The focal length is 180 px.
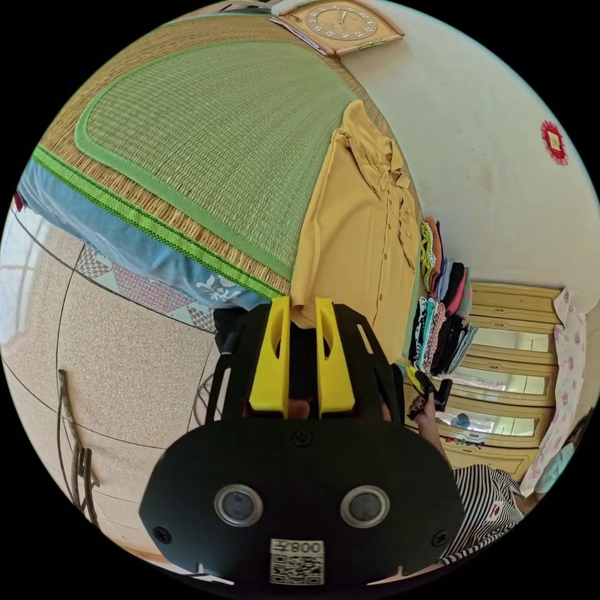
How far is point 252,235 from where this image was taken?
0.216 metres

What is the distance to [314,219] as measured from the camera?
281 millimetres

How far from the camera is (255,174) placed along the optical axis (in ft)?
0.663

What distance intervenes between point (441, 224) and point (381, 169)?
110.6 cm

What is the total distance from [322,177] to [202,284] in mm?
290

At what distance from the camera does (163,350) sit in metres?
0.692

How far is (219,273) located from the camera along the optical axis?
0.195 m

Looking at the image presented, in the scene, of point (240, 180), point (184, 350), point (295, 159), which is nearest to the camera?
point (240, 180)

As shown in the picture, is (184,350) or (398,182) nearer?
(398,182)

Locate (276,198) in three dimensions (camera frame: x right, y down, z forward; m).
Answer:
(-0.039, -0.160, 0.233)

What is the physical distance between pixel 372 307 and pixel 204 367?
2.980ft

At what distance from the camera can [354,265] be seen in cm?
38.6

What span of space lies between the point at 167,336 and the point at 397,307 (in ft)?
3.423

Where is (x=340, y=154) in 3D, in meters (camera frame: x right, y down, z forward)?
(0.093, -0.371, 0.330)

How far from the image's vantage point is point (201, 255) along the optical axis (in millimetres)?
176

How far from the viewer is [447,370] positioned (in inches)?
41.20

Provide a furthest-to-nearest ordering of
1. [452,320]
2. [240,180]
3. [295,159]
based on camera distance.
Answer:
[452,320] > [295,159] > [240,180]

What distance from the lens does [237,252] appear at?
206mm

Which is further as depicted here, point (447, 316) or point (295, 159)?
point (447, 316)

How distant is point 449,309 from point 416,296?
645 millimetres

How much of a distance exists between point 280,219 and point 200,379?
97.6cm

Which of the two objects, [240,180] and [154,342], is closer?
[240,180]

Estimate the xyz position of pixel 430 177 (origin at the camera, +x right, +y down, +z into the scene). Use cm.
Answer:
(84.5, -84.7, 79.0)
